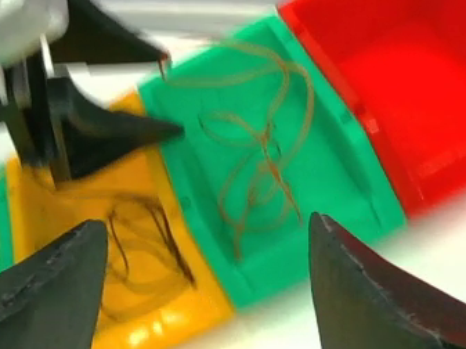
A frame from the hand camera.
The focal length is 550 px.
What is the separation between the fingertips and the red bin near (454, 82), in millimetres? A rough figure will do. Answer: about 317 mm
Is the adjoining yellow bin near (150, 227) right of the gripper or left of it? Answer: left
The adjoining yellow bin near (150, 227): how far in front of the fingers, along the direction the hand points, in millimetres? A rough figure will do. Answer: about 155 mm
